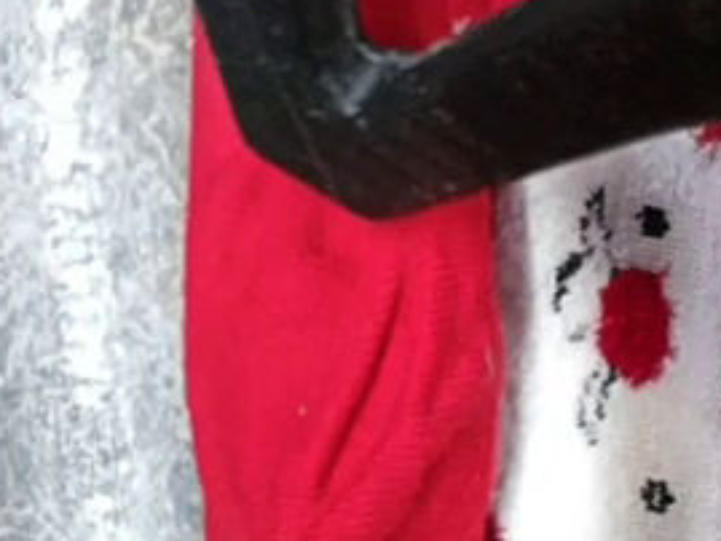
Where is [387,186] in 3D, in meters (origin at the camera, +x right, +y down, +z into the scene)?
(0.002, -0.006, 0.068)

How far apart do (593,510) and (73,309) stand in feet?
0.203

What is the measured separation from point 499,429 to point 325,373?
0.088ft

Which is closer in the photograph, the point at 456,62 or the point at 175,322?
the point at 456,62

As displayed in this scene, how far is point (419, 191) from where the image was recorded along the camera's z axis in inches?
2.64

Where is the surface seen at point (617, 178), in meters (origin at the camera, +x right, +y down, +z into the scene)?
(0.027, -0.009, 0.093)

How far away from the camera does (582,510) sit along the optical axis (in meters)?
0.095

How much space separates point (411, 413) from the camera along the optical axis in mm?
76

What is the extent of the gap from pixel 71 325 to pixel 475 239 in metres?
0.049

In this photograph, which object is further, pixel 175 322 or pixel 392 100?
pixel 175 322

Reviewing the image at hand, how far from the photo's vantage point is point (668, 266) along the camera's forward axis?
0.094 metres

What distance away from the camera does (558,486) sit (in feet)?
0.310

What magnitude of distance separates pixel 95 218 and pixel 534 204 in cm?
4.9

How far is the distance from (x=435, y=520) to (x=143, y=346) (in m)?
0.039

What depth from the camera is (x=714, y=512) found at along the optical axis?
9.5 cm

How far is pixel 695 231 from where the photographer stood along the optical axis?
9.4 cm

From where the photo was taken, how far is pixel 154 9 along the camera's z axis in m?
0.100

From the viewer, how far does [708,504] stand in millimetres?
95

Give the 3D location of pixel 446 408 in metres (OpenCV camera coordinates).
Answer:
(0.007, 0.012, 0.079)

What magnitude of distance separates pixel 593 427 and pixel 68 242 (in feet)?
0.202
